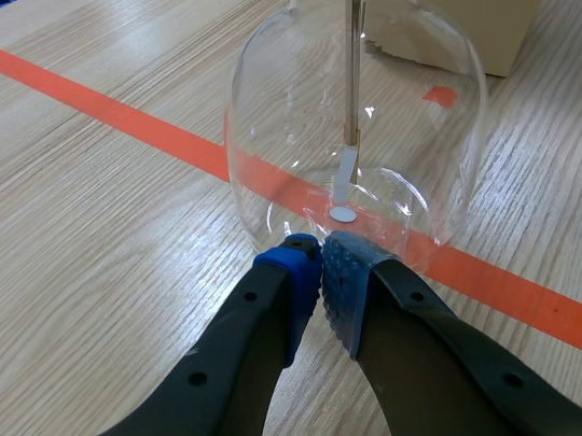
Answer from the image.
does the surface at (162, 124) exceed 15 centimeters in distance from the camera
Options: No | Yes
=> Yes
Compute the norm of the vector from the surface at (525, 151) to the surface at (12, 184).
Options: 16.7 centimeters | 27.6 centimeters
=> 27.6 centimeters
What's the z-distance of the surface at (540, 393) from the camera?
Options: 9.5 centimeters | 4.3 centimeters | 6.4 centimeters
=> 6.4 centimeters
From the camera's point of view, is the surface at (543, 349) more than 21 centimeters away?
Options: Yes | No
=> No
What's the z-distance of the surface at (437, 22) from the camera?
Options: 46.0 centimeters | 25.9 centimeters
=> 25.9 centimeters
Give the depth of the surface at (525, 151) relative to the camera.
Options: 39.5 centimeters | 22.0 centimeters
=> 22.0 centimeters
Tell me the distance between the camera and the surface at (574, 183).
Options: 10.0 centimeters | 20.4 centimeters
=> 20.4 centimeters
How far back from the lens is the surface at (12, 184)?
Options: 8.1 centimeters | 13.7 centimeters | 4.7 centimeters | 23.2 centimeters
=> 23.2 centimeters
